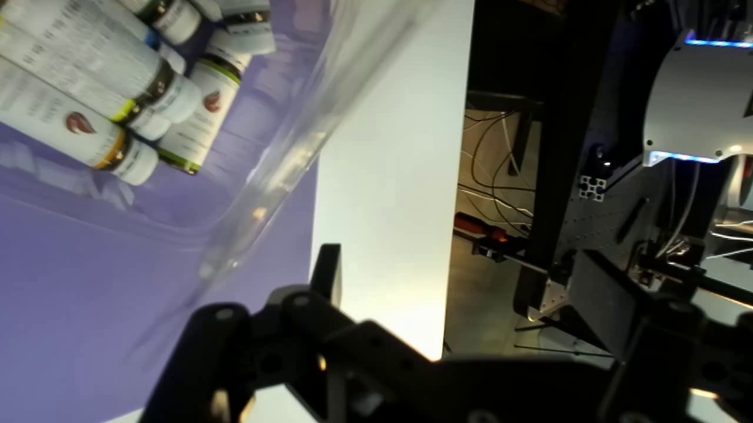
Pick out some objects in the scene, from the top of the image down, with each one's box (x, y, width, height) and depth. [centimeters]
clear plastic container: [0, 0, 440, 298], 28.9 cm
small white-capped bottle: [0, 0, 200, 123], 17.8 cm
small white-capped bottle: [0, 22, 171, 118], 16.1 cm
small white-capped bottle: [158, 29, 94, 145], 23.3 cm
small white-capped bottle: [0, 58, 158, 127], 17.8 cm
red screwdriver: [454, 212, 54, 30], 65.3 cm

